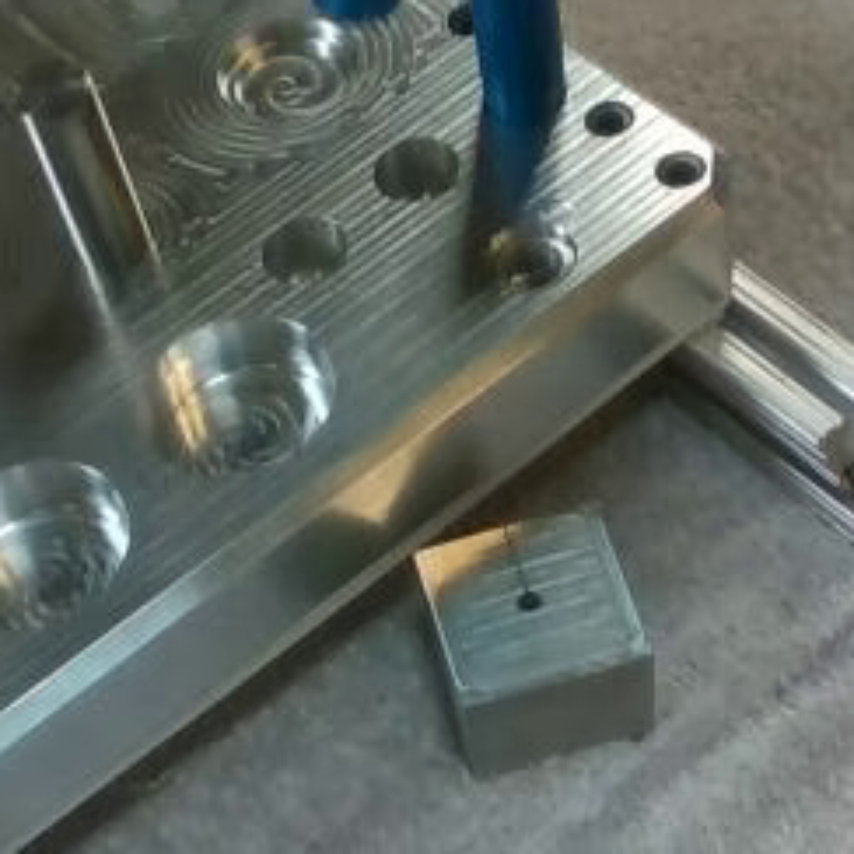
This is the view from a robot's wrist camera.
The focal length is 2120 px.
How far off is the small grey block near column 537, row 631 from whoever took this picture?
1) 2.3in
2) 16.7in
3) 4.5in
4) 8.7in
2
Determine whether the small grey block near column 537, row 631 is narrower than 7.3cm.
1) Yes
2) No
1
